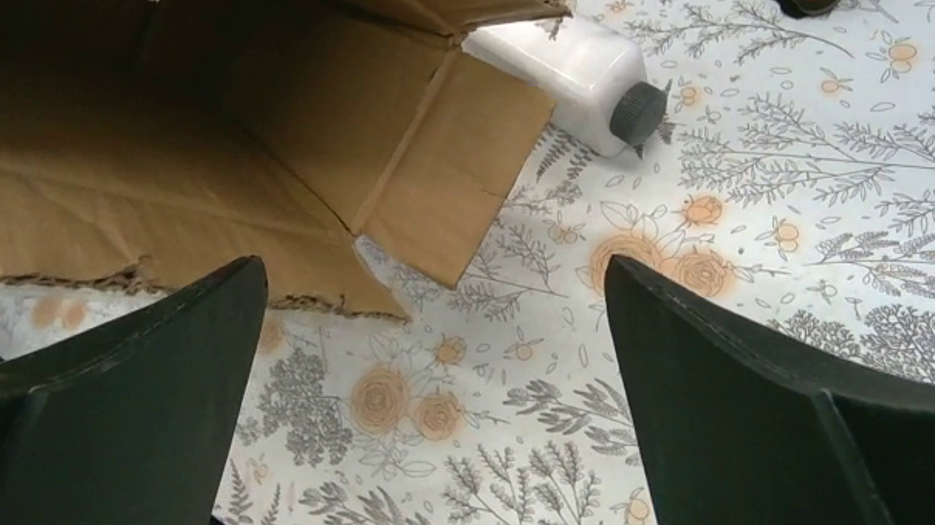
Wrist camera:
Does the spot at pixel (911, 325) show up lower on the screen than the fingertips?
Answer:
Yes.
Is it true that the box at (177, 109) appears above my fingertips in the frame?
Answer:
Yes.
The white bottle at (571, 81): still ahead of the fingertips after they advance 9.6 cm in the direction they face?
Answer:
Yes.
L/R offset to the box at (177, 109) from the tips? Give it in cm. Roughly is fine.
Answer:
left: 13
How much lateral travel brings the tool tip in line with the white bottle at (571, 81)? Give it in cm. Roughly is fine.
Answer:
right: 8
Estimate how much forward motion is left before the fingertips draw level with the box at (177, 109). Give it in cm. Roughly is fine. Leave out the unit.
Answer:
15
